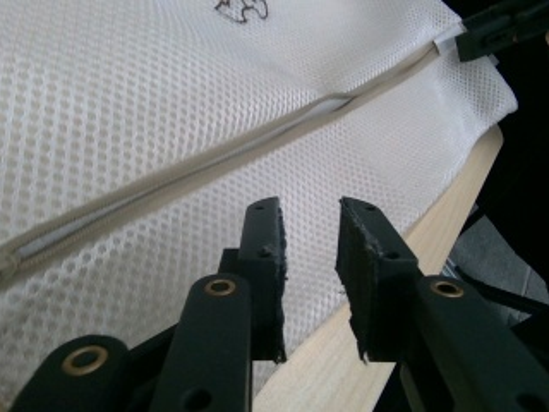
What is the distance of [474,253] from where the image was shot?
1429 mm

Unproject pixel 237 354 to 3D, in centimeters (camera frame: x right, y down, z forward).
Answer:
(-0.5, 2.2, 5.4)

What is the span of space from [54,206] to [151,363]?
0.280ft

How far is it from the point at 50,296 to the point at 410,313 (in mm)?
105

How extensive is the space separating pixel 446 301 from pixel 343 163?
15.6 centimetres

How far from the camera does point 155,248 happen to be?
139 millimetres

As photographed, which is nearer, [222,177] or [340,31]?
[222,177]

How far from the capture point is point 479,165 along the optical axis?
0.317 metres

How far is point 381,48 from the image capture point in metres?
0.288

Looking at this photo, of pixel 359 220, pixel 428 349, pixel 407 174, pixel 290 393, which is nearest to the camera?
pixel 428 349

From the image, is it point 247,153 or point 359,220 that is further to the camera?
point 247,153

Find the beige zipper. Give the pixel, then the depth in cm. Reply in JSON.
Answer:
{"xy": [174, 182], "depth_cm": 15.2}

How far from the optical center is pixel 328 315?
167 millimetres

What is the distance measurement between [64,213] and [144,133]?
0.044 meters

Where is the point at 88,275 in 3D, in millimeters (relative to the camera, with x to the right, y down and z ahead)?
(-62, 23, 123)

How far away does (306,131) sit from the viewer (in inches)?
8.23

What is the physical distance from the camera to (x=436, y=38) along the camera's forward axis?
1.021ft

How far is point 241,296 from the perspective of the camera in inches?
2.69
